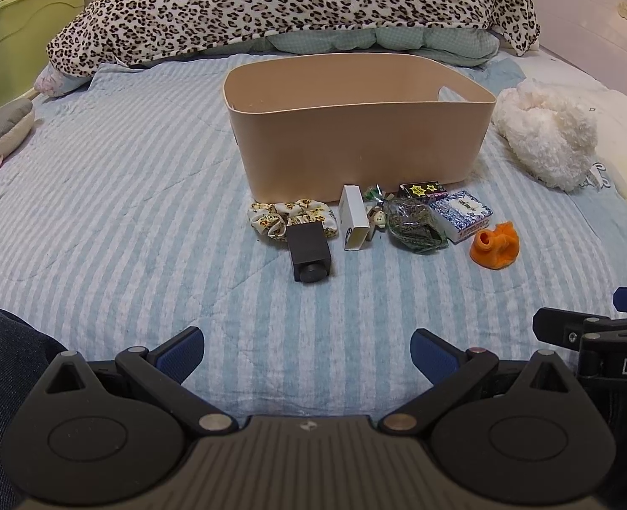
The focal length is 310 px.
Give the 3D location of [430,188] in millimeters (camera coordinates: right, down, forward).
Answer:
(130, -73, 328)

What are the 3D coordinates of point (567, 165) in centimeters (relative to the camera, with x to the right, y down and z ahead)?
(37.6, -13.2, 33.7)

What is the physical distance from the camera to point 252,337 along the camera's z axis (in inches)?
9.85

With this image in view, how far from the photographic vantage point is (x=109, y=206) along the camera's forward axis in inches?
13.63

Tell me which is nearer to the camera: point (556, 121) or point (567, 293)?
point (567, 293)

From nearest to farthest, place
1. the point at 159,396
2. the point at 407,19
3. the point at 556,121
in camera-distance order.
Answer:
the point at 159,396, the point at 556,121, the point at 407,19

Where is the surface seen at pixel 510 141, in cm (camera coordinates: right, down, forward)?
(28.7, -16.4, 37.1)

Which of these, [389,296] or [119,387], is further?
[389,296]

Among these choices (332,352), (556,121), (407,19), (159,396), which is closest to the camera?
(159,396)

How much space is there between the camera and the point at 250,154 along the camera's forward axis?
0.919ft

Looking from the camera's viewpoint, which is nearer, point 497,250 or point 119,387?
point 119,387

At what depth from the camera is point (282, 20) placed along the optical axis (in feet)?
2.188

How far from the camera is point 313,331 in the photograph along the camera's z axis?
0.255 metres

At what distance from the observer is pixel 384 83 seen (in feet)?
1.396

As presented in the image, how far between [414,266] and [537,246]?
172 mm

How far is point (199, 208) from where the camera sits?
0.338 metres

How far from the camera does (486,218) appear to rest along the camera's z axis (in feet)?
1.017

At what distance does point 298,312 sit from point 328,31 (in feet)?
2.597

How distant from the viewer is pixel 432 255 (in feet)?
0.972

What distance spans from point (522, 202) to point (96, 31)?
1162 mm

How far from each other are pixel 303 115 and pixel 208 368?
0.222 metres

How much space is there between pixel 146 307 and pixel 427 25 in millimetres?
902

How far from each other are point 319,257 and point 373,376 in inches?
4.20
